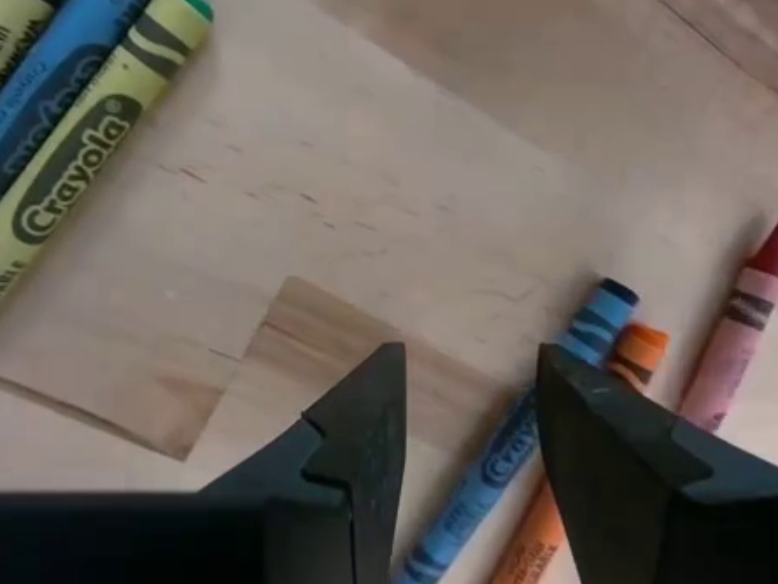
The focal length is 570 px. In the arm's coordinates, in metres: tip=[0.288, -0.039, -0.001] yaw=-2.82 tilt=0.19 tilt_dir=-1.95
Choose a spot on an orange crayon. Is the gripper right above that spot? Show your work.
Orange crayon: pixel (528, 549)
Going straight down, the gripper lands at: (475, 359)
Offset right in the image ≈ 0.011 m
Offset up in the image ≈ -0.043 m
Image right, in the arm's axes = (cos(yaw), sin(yaw)) = (cos(-2.82), sin(-2.82)) = (-0.949, -0.316)
Image up, in the arm's axes = (-sin(yaw), cos(yaw)) = (0.316, -0.949)
Move = offset right × image right + offset up × image up = 0.011 × (-0.949, -0.316) + (-0.043) × (0.316, -0.949) = (-0.024, 0.037) m
New position = tip + move = (0.288, -0.039) + (-0.024, 0.037) = (0.264, -0.002) m
Length of the move = √((-0.024)² + 0.037²) = 0.044 m
Lined up (within 0.02 m)? 0.044 ≥ 0.02, so no
